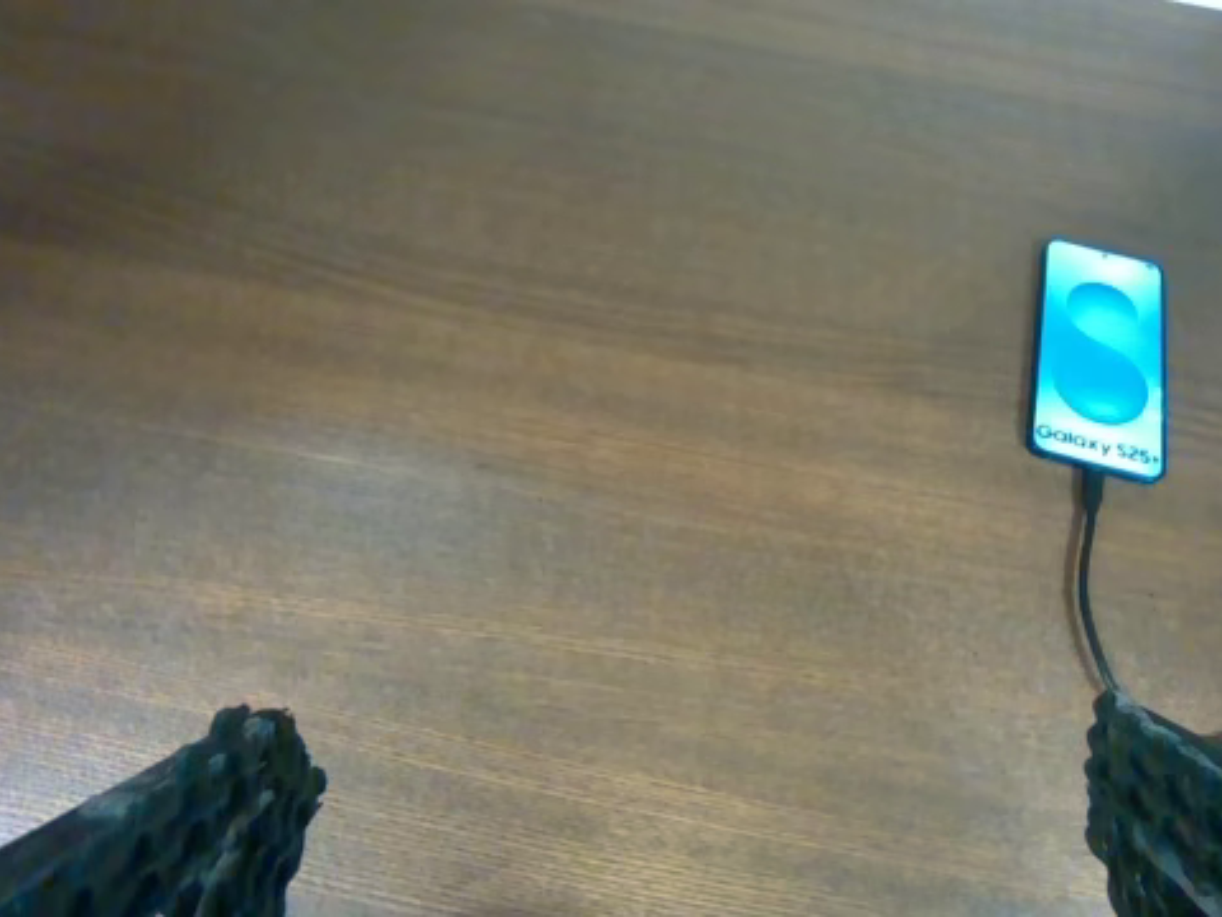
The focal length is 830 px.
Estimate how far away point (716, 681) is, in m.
0.384
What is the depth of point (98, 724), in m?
0.349
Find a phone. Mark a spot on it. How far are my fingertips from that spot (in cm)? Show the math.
Where the fingertips would meet: at (698, 752), depth ≈ 9.5 cm
Phone: at (1098, 429), depth ≈ 45.7 cm
Forward = object depth - fingertip depth = 45.7 - 9.5 = 36.2 cm
Right of the fingertips ≈ 21.8 cm
Down from the fingertips ≈ -5.1 cm
Straight-line distance = √(forward² + right² + down²) = √(36.2² + 21.8² + (-5.1)²) = 42.6 cm
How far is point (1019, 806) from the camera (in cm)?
37.3
